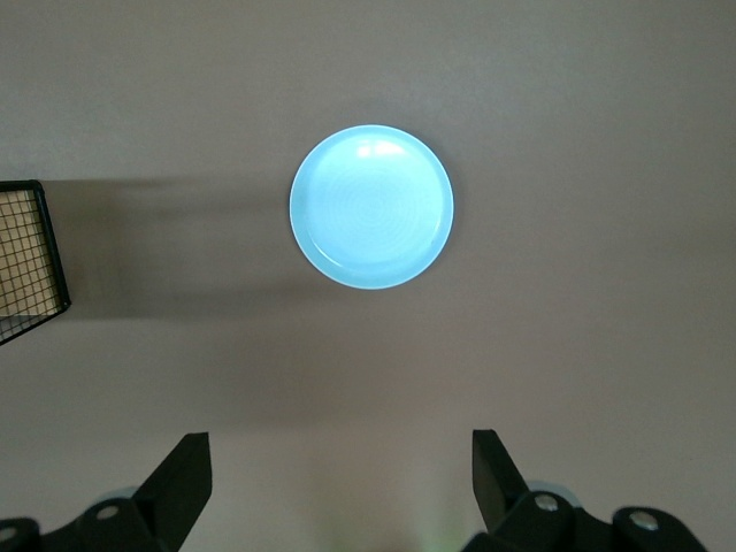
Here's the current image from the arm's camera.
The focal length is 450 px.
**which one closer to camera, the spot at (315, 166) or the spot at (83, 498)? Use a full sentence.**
The nearer to the camera, of the spot at (315, 166) and the spot at (83, 498), is the spot at (315, 166).

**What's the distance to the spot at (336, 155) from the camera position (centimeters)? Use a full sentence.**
The z-distance from the camera to the spot at (336, 155) is 50.1 centimeters.

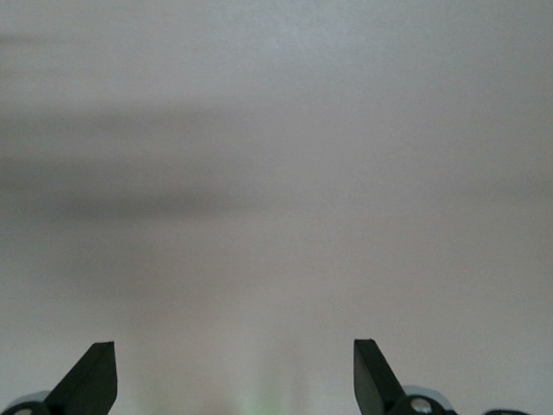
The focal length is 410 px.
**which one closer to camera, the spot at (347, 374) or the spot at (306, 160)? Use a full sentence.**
The nearer to the camera, of the spot at (347, 374) and the spot at (306, 160), is the spot at (306, 160).

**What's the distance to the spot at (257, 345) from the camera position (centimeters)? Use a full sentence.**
The z-distance from the camera to the spot at (257, 345) is 61.7 centimeters.

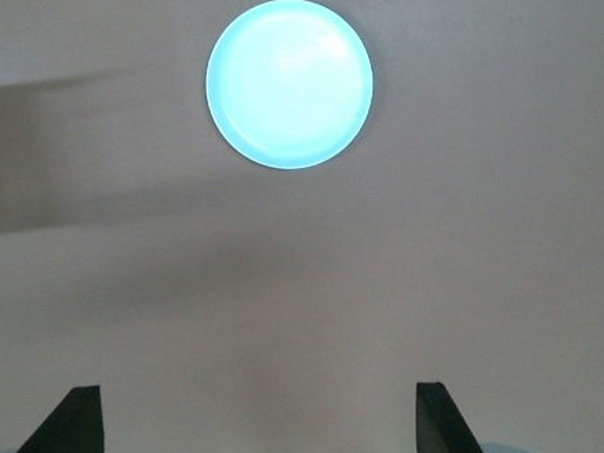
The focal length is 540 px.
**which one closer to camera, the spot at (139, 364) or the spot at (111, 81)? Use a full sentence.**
The nearer to the camera, of the spot at (139, 364) and the spot at (111, 81), is the spot at (111, 81).

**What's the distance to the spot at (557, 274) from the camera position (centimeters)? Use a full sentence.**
The z-distance from the camera to the spot at (557, 274) is 66.2 centimeters.

